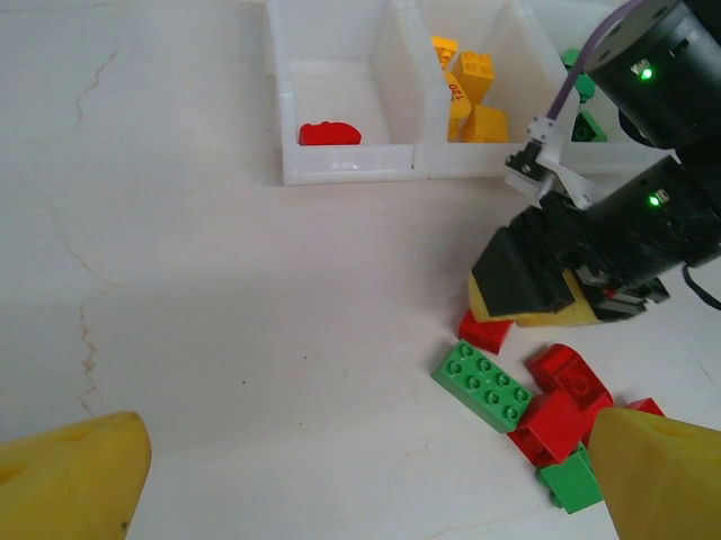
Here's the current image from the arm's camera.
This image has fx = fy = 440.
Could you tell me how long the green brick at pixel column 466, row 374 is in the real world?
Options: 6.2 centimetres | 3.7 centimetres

6.2 centimetres

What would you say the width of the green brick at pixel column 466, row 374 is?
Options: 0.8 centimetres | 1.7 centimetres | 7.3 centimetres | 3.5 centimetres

3.5 centimetres

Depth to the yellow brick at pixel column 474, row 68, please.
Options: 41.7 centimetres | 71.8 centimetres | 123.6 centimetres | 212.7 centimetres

41.7 centimetres

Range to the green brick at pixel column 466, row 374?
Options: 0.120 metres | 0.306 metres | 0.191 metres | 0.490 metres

0.306 metres

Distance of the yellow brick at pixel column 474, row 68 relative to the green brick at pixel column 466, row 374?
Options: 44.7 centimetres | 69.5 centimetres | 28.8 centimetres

28.8 centimetres

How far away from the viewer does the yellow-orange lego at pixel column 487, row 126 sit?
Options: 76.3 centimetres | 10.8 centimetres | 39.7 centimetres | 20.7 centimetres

39.7 centimetres

